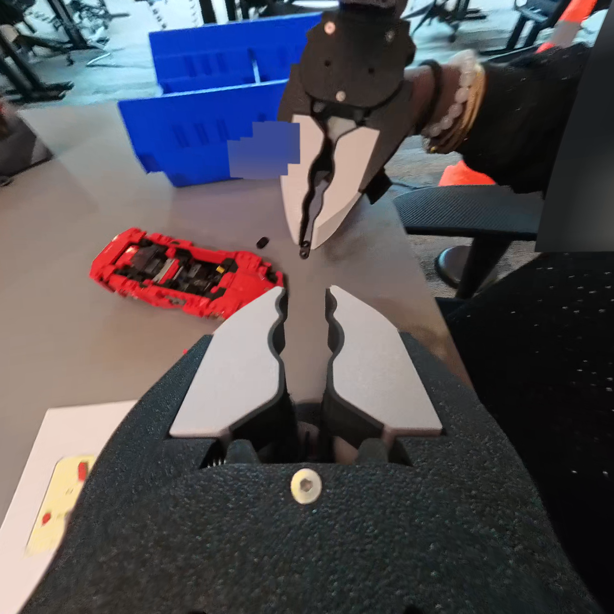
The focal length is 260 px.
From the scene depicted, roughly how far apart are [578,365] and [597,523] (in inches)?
3.57

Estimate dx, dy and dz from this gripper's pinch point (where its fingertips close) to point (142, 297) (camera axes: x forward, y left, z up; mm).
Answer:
(83, 145, 0)

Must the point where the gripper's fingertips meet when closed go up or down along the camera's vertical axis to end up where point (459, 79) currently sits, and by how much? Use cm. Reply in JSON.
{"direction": "up", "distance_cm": 17.9}

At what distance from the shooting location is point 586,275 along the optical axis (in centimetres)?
19.4

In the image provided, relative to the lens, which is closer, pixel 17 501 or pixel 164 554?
pixel 164 554

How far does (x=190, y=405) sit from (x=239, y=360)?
0.063ft

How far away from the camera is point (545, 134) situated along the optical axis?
23.5 cm

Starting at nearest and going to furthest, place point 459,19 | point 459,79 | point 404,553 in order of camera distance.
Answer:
point 404,553
point 459,79
point 459,19

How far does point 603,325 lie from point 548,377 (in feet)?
0.157

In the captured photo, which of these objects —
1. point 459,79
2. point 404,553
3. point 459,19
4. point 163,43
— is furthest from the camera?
point 459,19

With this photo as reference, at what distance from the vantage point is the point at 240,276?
0.747 feet

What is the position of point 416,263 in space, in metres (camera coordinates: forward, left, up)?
(0.260, -0.111, 0.044)

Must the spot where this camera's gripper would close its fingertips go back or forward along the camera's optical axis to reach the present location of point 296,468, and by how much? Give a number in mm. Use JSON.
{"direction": "back", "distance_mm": 92}

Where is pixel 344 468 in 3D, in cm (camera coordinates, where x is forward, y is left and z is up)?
(5.3, -0.8, -3.3)

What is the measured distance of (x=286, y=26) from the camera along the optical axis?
0.359 metres

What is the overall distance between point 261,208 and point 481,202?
0.293 metres

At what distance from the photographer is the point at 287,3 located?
1.662 metres

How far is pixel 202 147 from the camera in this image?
299 mm

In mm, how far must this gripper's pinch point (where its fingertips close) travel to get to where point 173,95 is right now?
257

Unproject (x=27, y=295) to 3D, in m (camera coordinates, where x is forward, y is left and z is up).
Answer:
(0.257, 0.279, 0.011)

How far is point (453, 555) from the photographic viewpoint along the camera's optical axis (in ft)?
0.135

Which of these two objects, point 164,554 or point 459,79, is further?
point 459,79

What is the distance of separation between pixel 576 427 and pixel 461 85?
0.271m

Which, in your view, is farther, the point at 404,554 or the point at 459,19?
the point at 459,19

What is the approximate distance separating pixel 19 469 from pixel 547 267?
43.4 centimetres

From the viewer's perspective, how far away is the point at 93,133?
427 mm

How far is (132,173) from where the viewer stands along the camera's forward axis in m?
0.363
